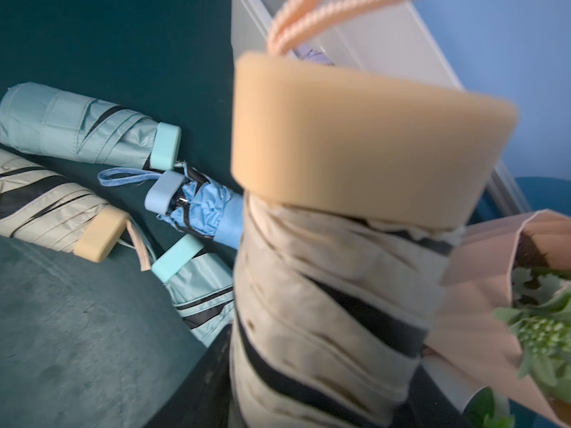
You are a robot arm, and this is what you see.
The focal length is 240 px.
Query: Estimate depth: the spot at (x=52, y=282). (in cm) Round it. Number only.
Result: 26
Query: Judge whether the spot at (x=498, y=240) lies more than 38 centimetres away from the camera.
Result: no
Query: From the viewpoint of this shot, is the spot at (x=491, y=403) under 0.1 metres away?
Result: no
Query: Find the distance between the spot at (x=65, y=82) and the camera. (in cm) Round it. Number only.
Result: 30
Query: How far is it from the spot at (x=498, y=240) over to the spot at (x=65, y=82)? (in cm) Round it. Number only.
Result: 53
